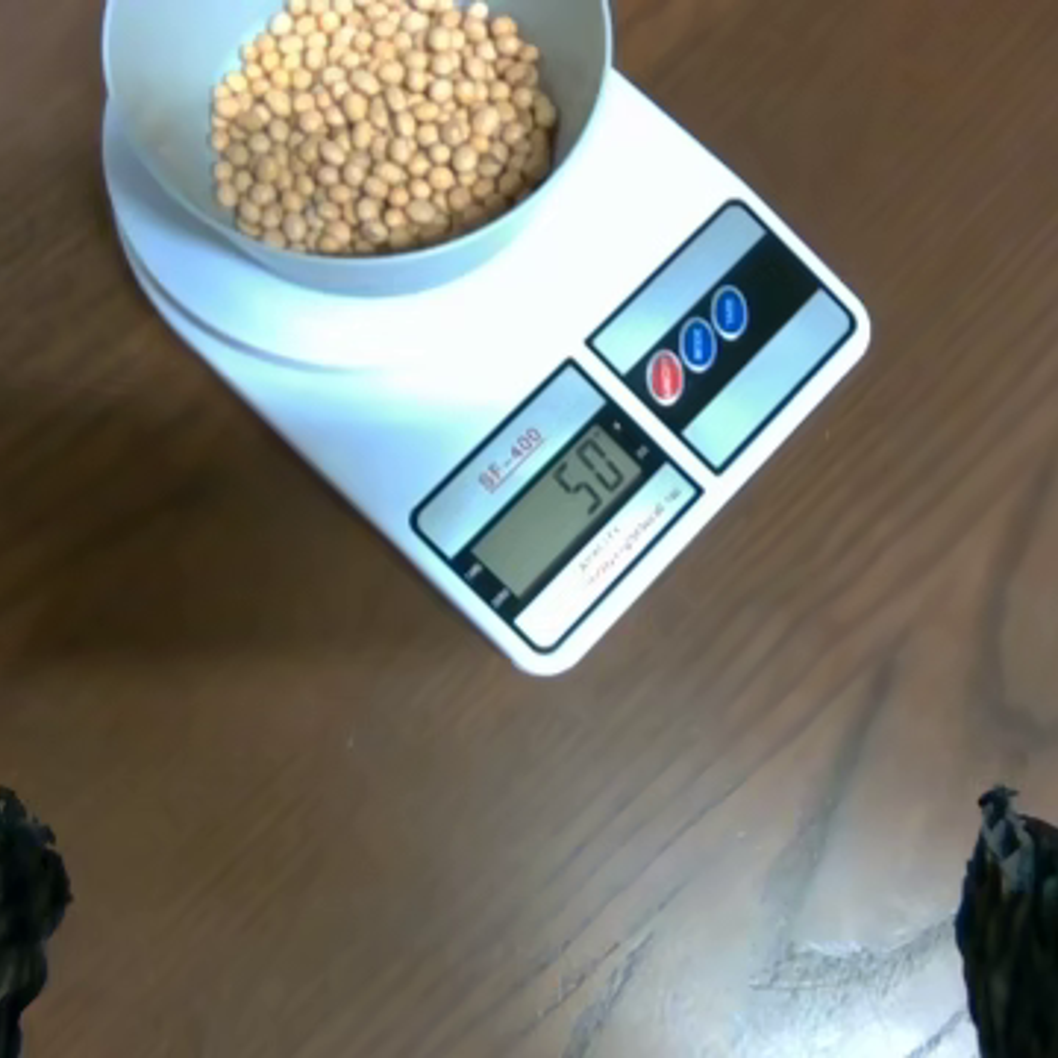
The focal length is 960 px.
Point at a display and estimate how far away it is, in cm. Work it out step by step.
Location: (565, 501)
Edge pixels: (497, 577), (622, 448)
Span in pixels = sqrt((622 - 497)**2 + (577 - 448)**2) = 180 px
True span ~ 5.1 cm
Depth = focal length * true span / span in pixels = 960 * 5.1 / 180 = 27.2 cm
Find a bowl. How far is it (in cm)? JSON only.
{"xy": [163, 86], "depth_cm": 23.4}
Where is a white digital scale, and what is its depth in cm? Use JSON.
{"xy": [542, 409], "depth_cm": 27.2}
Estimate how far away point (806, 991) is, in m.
0.265
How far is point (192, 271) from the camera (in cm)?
25.5
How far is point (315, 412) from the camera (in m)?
0.266
